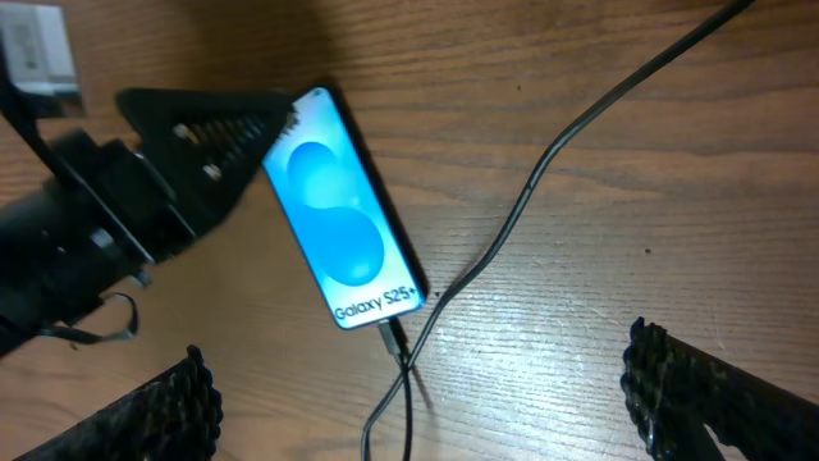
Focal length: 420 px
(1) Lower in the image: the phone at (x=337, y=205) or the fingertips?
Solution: the fingertips
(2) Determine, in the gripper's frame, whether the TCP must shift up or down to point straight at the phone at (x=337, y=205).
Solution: down
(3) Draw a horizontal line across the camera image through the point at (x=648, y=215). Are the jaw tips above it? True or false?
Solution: false
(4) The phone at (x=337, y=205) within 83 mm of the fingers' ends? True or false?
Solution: false
